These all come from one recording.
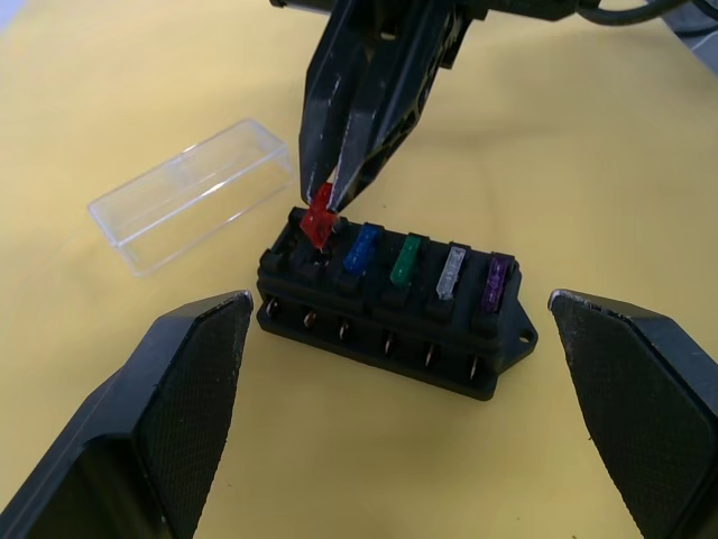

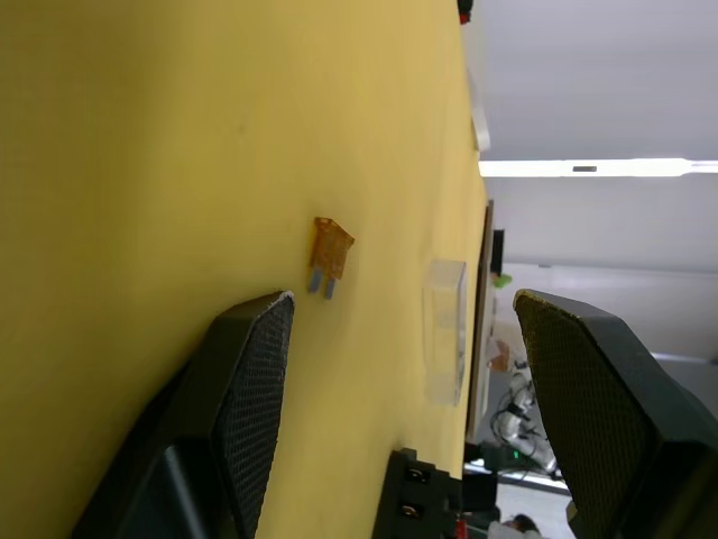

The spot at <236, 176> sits 8.8 cm from the camera.
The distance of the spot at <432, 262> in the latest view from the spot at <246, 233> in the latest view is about 23.3 cm.
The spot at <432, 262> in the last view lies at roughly 31.2 cm from the camera.
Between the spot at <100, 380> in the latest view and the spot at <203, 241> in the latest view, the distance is 2.8 cm.
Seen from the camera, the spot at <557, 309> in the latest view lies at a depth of 8.1 cm.
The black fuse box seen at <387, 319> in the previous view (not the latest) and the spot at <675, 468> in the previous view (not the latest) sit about 10.3 cm from each other.
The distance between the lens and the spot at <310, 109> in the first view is 14.4 cm.
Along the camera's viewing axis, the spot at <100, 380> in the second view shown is 6.3 cm out.
